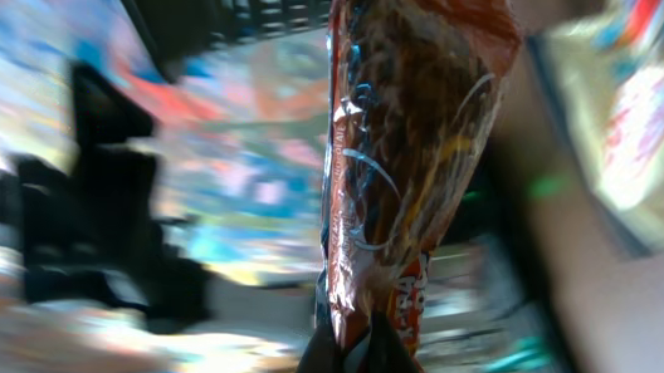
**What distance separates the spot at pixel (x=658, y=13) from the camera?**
Approx. 13.3 centimeters.

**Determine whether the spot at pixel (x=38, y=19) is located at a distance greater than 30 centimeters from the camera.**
Yes.

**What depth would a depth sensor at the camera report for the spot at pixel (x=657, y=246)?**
Approx. 15.6 centimeters.

